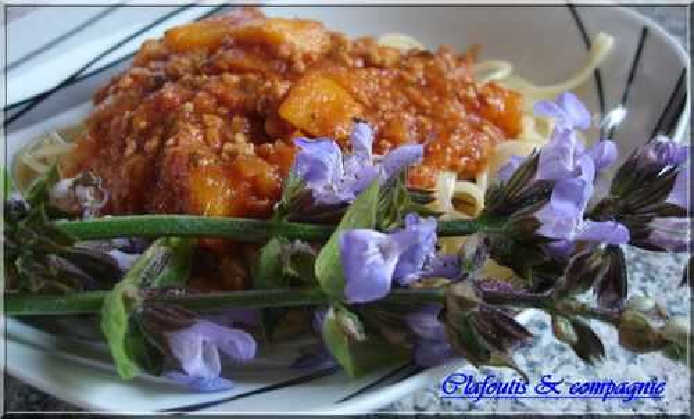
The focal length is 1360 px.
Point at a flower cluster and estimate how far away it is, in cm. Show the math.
Location: (569, 179)
Opposite edges: (560, 95), (571, 250)
Size in pixels = sqrt((571 - 560)**2 + (250 - 95)**2) = 155 px
Real size ~ 3.5 cm
Depth = focal length * real size / size in pixels = 1360 * 3.5 / 155 = 30.7 cm
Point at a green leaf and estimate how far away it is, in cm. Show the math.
Location: (132, 300)
Opposite edges: (111, 355), (164, 239)
Size in pixels = sqrt((164 - 111)**2 + (355 - 239)**2) = 128 px
Real size ~ 2.8 cm
Depth = focal length * real size / size in pixels = 1360 * 2.8 / 128 = 29.7 cm
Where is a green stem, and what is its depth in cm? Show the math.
Location: (231, 228)
Opposite edges: (56, 224), (497, 228)
Size in pixels = sqrt((497 - 56)**2 + (228 - 224)**2) = 441 px
Real size ~ 10.0 cm
Depth = focal length * real size / size in pixels = 1360 * 10.0 / 441 = 30.8 cm
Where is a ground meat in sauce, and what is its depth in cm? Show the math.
Location: (268, 100)
Opposite edges: (81, 138), (518, 96)
Size in pixels = sqrt((518 - 81)**2 + (138 - 96)**2) = 439 px
Real size ~ 12.6 cm
Depth = focal length * real size / size in pixels = 1360 * 12.6 / 439 = 39.0 cm
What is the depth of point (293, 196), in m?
0.311
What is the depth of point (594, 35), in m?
0.465
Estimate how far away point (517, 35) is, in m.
0.482
